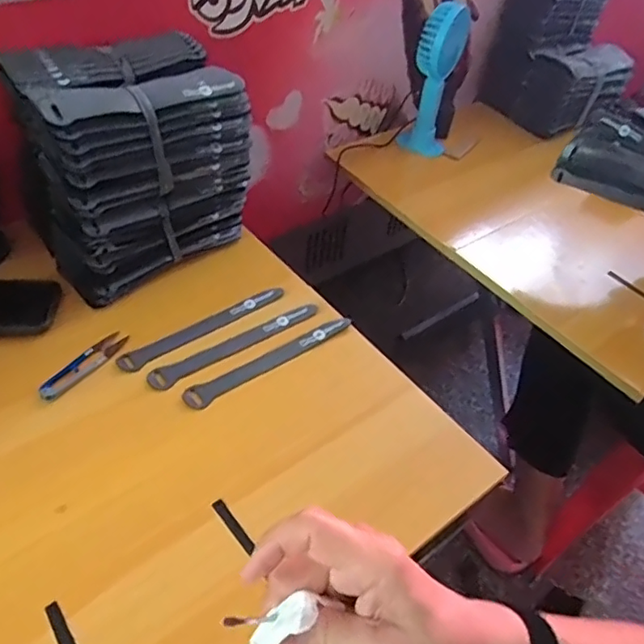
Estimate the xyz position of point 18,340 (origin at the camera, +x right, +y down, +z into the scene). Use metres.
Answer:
(-0.307, 0.019, 0.573)

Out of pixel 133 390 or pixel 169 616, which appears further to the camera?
pixel 133 390

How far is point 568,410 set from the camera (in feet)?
3.278

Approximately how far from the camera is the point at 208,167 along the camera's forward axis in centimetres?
61.8

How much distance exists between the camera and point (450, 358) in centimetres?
131.3

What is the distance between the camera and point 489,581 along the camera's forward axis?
39.30 inches

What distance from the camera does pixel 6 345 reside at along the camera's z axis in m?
0.565

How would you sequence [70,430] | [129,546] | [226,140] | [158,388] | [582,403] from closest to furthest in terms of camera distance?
[129,546], [70,430], [158,388], [226,140], [582,403]

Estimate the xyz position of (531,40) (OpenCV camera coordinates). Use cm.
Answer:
(36.5, -49.0, 101.3)

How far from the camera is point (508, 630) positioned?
0.308 metres

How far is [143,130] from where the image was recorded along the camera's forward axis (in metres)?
0.548

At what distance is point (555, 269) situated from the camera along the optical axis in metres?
0.811

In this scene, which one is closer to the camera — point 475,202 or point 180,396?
point 180,396

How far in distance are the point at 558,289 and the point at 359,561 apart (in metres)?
0.668

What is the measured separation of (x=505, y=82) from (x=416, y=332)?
1.715 ft

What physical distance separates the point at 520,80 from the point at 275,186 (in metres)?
0.492

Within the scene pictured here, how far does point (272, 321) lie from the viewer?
2.063 feet

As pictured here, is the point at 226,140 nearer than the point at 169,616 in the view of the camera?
No

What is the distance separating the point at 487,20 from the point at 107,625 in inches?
43.19

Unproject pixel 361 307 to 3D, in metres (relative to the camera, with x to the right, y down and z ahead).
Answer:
(0.087, -0.031, 1.277)

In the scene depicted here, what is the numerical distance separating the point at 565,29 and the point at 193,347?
93.0cm

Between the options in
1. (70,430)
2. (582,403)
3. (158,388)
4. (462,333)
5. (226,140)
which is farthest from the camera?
(462,333)

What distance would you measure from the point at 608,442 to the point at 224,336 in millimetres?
832
